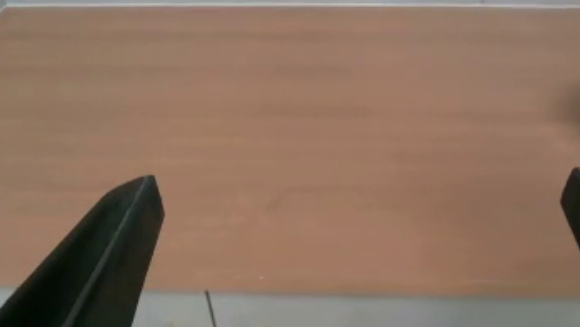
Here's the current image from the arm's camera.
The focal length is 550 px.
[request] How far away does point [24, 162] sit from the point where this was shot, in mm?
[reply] Approximately 554 millimeters.
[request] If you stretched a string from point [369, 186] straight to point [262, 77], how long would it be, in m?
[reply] 0.249 meters or so.
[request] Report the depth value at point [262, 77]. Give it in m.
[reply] About 0.689 meters.
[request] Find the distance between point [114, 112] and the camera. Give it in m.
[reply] Its depth is about 0.628 meters.
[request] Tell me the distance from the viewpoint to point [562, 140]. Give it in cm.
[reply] Estimated at 55.5 centimeters.
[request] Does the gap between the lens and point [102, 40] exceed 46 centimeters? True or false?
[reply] True
